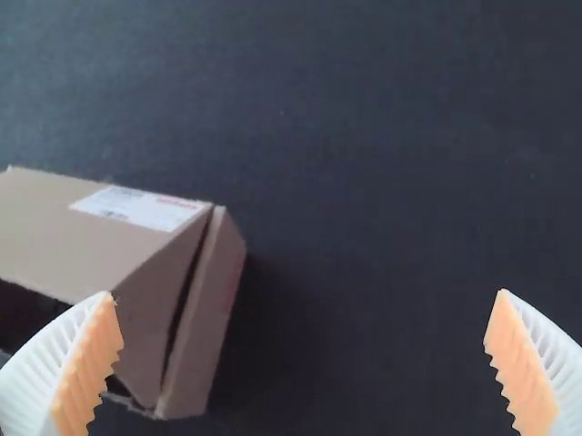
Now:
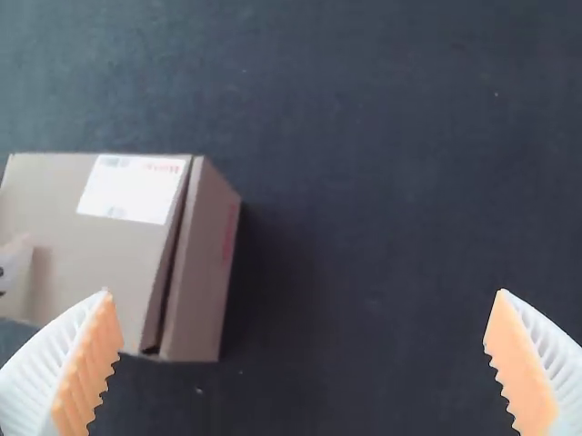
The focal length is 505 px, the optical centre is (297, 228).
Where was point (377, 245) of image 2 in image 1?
[383, 312]
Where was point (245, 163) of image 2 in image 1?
[254, 214]
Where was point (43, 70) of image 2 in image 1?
[45, 82]
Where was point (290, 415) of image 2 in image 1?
out of view
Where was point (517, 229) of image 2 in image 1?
hidden
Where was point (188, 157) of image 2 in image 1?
[208, 207]
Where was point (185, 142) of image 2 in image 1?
[193, 183]
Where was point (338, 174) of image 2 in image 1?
[349, 236]
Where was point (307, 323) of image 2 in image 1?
[306, 383]
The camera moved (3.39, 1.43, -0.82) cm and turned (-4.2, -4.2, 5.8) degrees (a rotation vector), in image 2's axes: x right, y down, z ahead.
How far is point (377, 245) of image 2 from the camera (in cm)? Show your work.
Same point in image 1: (383, 312)
Lens distortion: small
Without the rotation = (383, 312) rotated by (4.2, 4.2, -5.8) degrees = (427, 264)
Parallax in x = 427 - 377 = 50 px
Pixels from centre = 427 - 297 = 130 px
Depth = (focal length * move right - pixels from centre * move ahead) / parallax = (505 * 3.39 - 130 * (-0.82)) / 50 = (1711.95 - (-106.6)) / 50 = 1818.55 / 50 = 36.4 cm
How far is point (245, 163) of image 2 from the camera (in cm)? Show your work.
Same point in image 1: (254, 214)
Lens distortion: small
Without the rotation = (254, 214) rotated by (4.2, 4.2, -5.8) degrees = (288, 180)
Parallax in x = 288 - 245 = 43 px
Pixels from centre = 288 - 297 = -9 px
Depth = (focal length * move right - pixels from centre * move ahead) / parallax = (505 * 3.39 - (-9) * (-0.82)) / 43 = (1711.95 - 7.38) / 43 = 1704.57 / 43 = 39.6 cm
